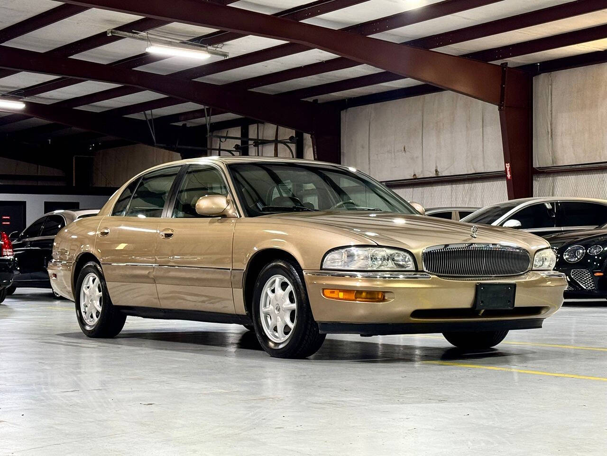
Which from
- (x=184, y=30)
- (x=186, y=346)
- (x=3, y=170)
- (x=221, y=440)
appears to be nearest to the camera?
(x=221, y=440)

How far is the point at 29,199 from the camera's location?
33625 millimetres

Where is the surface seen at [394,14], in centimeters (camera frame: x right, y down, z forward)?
(177, -415, 1855)

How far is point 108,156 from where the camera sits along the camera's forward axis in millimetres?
39719

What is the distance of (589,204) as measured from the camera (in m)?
14.1

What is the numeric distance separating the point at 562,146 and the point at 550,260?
15.2 meters

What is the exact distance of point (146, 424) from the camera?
4129mm

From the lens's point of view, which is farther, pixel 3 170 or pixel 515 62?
pixel 3 170

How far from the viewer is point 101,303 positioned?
8086mm

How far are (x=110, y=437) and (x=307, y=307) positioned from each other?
8.11 ft

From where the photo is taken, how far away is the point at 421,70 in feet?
64.3

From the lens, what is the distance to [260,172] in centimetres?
731

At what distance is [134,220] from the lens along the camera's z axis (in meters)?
7.80

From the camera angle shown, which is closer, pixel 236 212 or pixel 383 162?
pixel 236 212

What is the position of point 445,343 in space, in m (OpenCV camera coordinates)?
(1.15, 0.93, 7.69)

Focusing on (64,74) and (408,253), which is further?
(64,74)

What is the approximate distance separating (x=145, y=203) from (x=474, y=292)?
3110mm

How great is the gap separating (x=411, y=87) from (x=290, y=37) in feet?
26.7

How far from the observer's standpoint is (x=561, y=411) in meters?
4.45

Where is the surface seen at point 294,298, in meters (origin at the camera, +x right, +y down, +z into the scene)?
(-0.06, 0.47, 6.28)

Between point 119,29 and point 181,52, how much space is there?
53.3 inches

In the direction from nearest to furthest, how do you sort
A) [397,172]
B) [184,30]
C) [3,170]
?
[184,30], [397,172], [3,170]

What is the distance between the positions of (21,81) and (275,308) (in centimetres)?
2166
